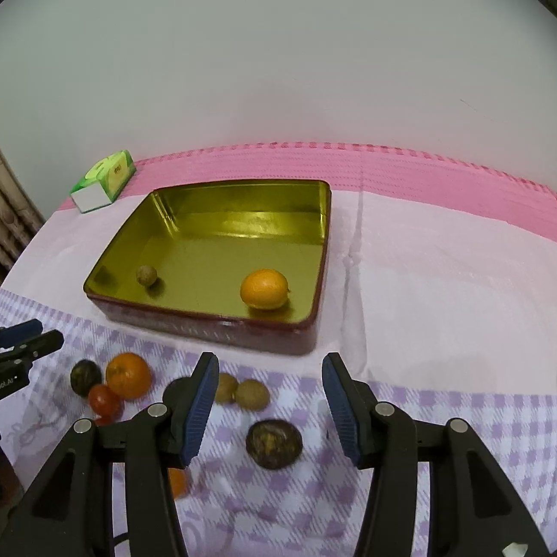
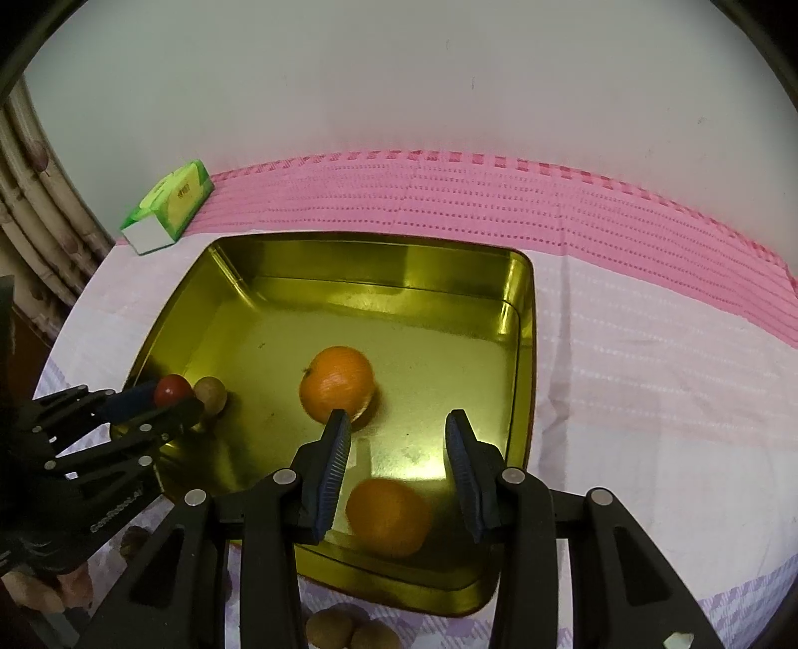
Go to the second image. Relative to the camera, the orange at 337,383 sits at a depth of 14.2 cm.
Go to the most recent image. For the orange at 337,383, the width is 3.6 cm.
